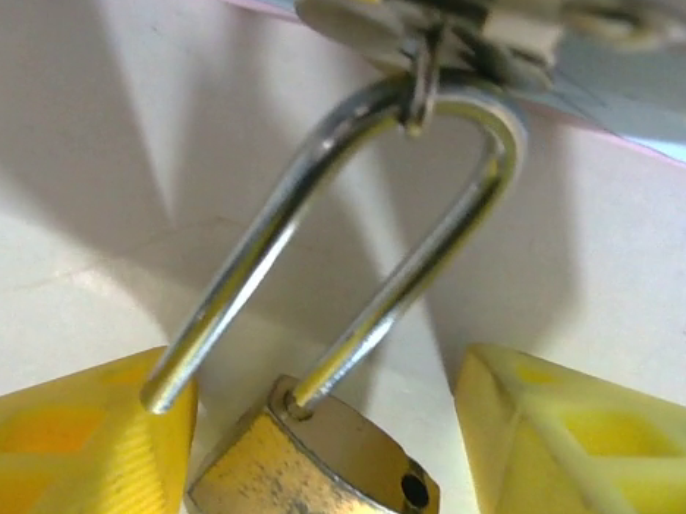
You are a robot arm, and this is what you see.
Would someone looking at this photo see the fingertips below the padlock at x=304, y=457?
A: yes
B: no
B
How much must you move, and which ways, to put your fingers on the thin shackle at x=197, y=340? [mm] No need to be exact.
Left by 20 millimeters, up by 13 millimeters, back by 5 millimeters
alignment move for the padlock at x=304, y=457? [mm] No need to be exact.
Left by 4 millimeters, down by 1 millimeter
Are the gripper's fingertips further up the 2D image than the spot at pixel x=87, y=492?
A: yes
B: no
A
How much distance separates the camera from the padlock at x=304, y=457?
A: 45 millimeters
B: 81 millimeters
B
